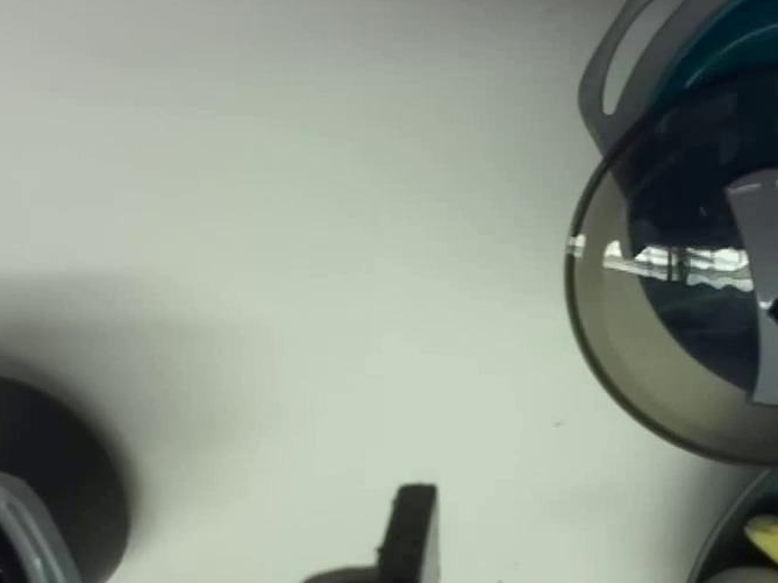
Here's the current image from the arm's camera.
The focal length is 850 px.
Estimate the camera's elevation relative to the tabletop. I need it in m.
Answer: 0.313 meters
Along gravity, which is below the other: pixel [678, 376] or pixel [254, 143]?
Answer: pixel [254, 143]
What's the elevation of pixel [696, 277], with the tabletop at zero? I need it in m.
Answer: 0.090 meters
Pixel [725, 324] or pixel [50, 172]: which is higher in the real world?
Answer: pixel [725, 324]
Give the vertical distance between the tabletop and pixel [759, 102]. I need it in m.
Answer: 0.092 meters
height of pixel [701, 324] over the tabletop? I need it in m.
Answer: 0.089 meters
